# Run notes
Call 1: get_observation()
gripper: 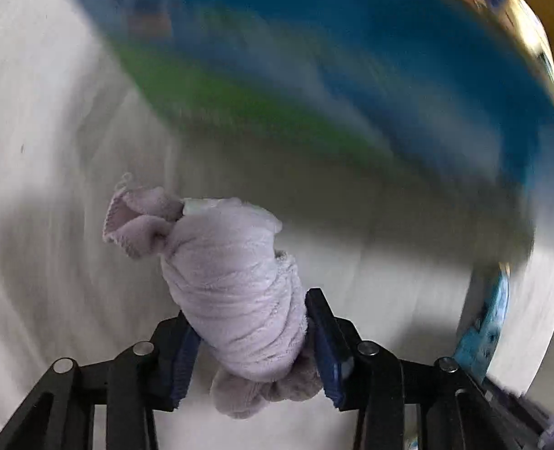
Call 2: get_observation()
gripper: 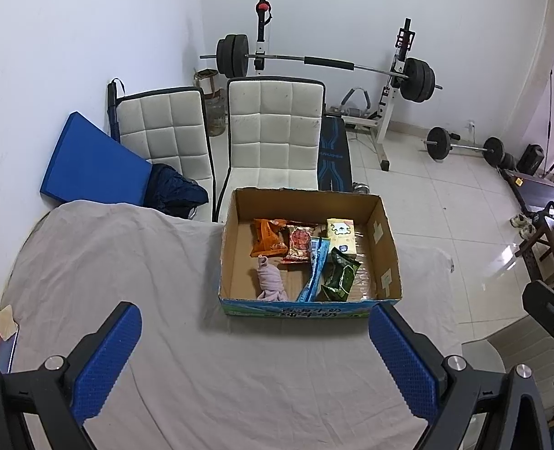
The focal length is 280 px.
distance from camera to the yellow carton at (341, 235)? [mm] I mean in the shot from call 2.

592 mm

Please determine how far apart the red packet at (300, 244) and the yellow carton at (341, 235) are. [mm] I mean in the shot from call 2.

92 mm

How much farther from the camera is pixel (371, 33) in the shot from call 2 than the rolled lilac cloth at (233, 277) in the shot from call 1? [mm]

1507 mm

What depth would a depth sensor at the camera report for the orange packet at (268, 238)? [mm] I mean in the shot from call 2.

597 mm

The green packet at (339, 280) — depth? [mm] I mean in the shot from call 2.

525 mm

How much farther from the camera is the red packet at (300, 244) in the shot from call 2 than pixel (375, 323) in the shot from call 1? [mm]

426 mm

